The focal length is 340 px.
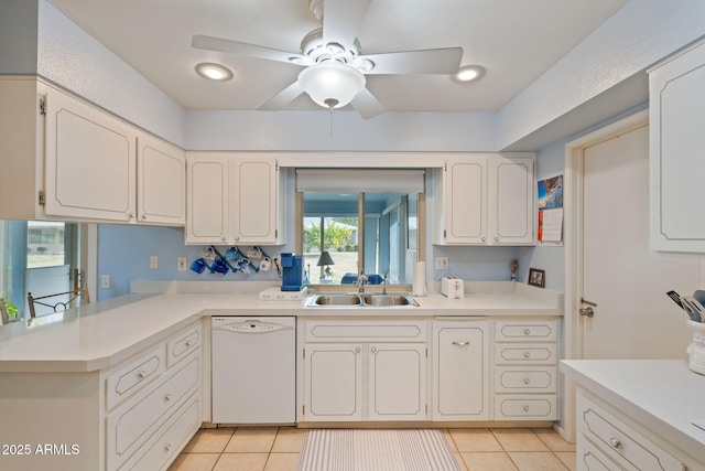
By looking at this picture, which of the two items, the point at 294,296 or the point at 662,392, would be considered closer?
the point at 662,392

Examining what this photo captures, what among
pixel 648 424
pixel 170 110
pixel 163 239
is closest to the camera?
pixel 648 424

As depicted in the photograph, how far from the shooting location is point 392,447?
7.22 feet

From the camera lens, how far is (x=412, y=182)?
296 cm

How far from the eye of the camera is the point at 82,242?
9.38 ft

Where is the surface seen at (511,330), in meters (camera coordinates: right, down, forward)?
(1.12, 0.67, 2.37)

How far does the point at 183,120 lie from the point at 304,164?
1.00 meters

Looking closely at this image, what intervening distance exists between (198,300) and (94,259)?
109 centimetres

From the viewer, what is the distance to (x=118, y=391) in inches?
58.5

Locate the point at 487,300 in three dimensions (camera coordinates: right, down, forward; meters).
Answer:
(1.05, 0.50, 2.62)

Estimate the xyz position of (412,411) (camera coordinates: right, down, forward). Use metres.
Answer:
(0.42, 1.23, 2.36)

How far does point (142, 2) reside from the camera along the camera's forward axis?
1.47m

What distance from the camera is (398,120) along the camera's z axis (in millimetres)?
2711

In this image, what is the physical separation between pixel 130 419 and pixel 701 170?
8.09 feet

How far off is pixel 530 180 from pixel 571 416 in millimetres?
1710

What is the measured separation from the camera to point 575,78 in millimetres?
1762

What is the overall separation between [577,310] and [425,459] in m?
1.39

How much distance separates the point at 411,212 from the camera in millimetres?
3152

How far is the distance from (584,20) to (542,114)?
58 cm

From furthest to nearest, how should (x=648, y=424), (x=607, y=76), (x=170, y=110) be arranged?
(x=170, y=110) → (x=607, y=76) → (x=648, y=424)

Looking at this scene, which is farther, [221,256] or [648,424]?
[221,256]

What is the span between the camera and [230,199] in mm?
2691

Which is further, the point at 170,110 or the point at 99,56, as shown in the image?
the point at 170,110
